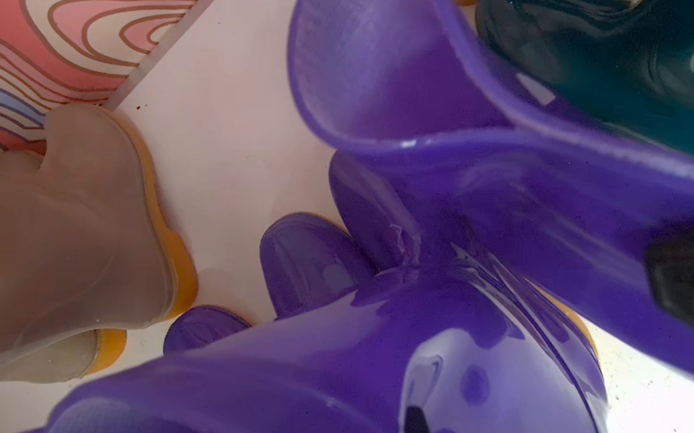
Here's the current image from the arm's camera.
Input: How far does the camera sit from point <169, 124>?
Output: Around 451 mm.
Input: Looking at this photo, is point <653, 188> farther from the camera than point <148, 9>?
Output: no
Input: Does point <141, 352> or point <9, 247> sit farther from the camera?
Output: Point <141, 352>.
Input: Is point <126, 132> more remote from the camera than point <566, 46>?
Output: yes
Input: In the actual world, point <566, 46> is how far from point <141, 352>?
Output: approx 448 mm
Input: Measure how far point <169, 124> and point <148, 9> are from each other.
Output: Straight line: 119 mm.
